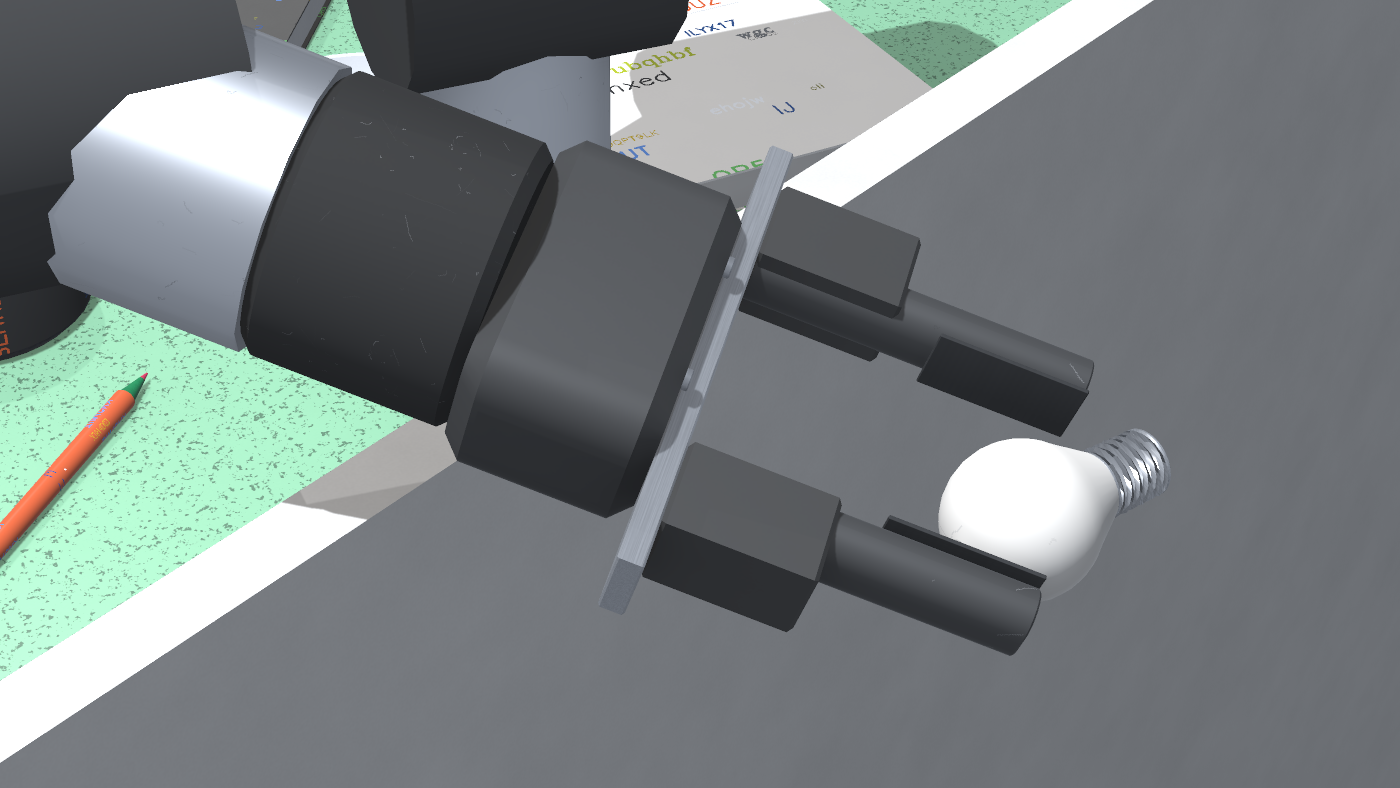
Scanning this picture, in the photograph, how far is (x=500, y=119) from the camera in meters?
0.806

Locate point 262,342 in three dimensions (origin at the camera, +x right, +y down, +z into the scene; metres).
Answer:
(-0.094, -0.011, 0.518)

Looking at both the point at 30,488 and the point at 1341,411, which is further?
the point at 1341,411

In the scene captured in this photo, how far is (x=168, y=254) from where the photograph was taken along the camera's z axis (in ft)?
1.661

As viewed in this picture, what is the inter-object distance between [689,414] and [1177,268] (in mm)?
410

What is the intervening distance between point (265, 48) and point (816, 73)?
21.07 inches

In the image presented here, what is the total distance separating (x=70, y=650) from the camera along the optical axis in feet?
1.705

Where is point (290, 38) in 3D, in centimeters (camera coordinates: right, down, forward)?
(-18.1, -15.7, 106.5)

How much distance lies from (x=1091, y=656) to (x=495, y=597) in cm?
41.5

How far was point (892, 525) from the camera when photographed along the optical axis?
1.692ft

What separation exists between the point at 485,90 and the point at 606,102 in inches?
1.92

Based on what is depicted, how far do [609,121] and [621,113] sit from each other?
158mm

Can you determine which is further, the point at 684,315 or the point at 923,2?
the point at 923,2

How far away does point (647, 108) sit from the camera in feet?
3.294

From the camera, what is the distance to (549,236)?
52.2 centimetres

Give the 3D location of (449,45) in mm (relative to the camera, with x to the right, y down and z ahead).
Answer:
(-80, -111, 769)

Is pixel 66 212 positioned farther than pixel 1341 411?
No

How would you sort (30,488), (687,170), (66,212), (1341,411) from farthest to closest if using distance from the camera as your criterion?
(1341,411), (687,170), (30,488), (66,212)

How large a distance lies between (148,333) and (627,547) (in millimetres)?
452

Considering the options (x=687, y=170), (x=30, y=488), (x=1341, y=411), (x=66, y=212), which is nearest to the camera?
(x=66, y=212)

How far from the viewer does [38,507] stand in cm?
80.5

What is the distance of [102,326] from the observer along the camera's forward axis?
0.903 meters

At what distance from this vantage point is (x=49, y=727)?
500 mm
